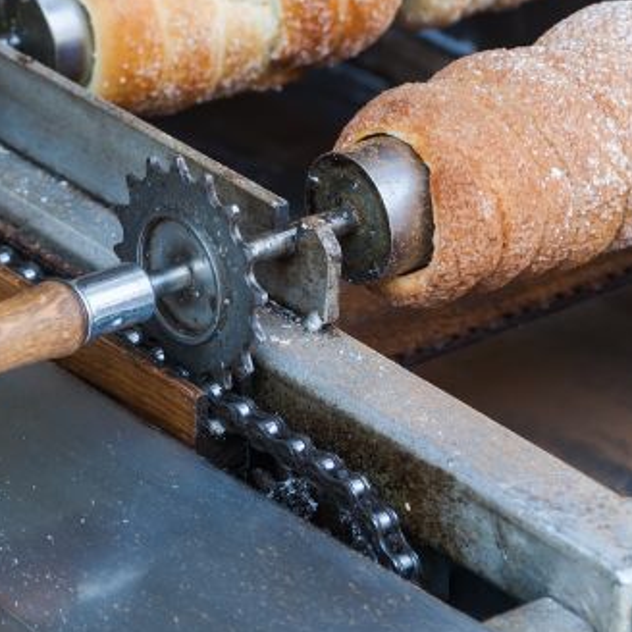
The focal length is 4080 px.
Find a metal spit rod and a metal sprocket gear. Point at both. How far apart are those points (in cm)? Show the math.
Metal spit rod: at (340, 203), depth ≈ 157.7 cm
Metal sprocket gear: at (212, 257), depth ≈ 151.5 cm
Offset in the image plane ≈ 5.0 cm
Depth offset = 157.7 - 151.5 = 6.2 cm
Straight-line distance = sqrt(offset in the image plane^2 + depth offset^2) = sqrt(5.0^2 + 6.2^2) = 8.0 cm
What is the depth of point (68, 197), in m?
1.62
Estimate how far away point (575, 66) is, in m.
1.61
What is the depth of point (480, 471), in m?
1.45
